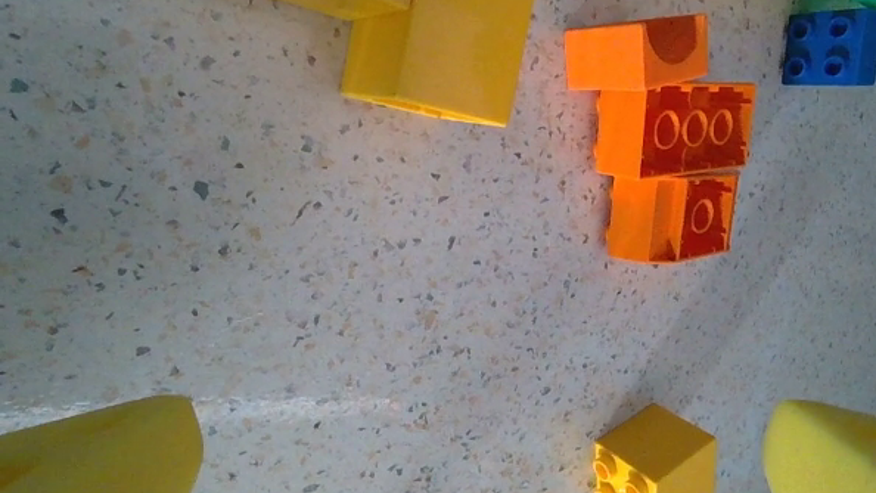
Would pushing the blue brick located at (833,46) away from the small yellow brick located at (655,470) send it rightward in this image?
yes
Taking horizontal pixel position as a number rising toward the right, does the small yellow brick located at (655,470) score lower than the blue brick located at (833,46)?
yes
